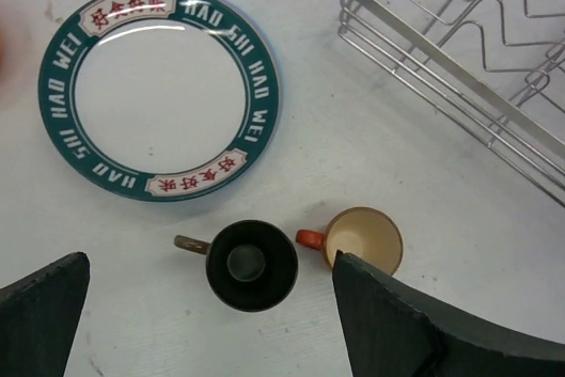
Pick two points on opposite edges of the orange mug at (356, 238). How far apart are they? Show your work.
Real span ≈ 8.3 cm
Opposite edges: (298, 231), (401, 244)
Apparent span = sqrt((401 - 298)^2 + (244 - 231)^2) = 104 px
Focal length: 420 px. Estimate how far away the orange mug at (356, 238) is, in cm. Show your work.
Distance = focal length * real span / apparent span = 420 * 8.3 / 104 = 33.5 cm
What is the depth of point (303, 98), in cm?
40.2
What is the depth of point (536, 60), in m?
0.406
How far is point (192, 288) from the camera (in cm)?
38.6
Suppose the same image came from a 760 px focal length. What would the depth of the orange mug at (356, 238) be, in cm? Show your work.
Distance = focal length * real span / apparent span = 760 * 8.3 / 104 = 60.7 cm
